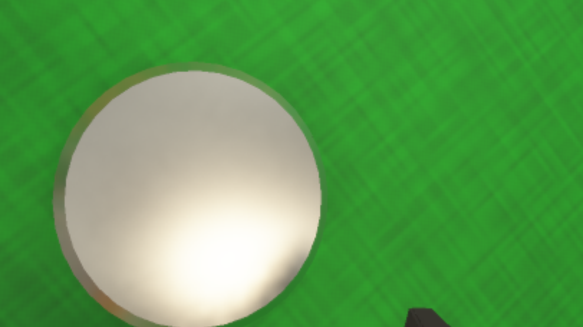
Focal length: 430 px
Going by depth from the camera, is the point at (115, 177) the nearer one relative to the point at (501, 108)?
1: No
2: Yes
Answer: 2
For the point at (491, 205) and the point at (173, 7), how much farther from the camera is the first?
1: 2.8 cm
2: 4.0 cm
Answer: 2
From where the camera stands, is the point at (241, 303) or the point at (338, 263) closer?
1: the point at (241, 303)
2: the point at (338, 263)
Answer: 1
